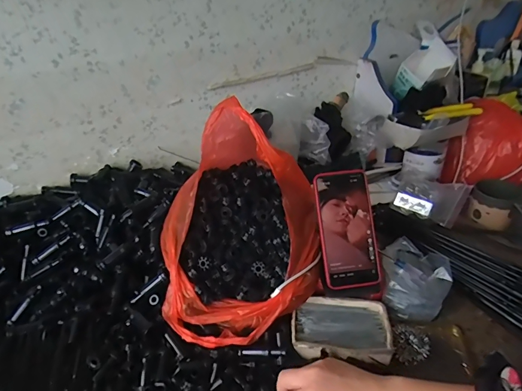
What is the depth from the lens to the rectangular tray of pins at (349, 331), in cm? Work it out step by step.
Edges: (291, 326), (392, 333)
Physical size across the line of sight ≈ 13.8 cm
Apparent size = √((392 − 291)² + (333 − 326)²) = 101 px
Focal length ≈ 370 px
Distance = focal length × physical size ÷ apparent size = 370 × 13.8 ÷ 101 = 50.6 cm
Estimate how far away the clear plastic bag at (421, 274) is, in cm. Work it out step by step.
Edges: (405, 236), (405, 320)
Physical size across the line of sight ≈ 12.7 cm
Apparent size = 320 − 236 = 84 px
Distance = focal length × physical size ÷ apparent size = 370 × 12.7 ÷ 84 = 55.9 cm
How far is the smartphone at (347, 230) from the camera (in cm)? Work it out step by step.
Edges: (340, 171), (355, 289)
Physical size across the line of sight ≈ 17.0 cm
Apparent size = √((355 − 340)² + (289 − 171)²) = 119 px
Distance = focal length × physical size ÷ apparent size = 370 × 17.0 ÷ 119 = 52.9 cm
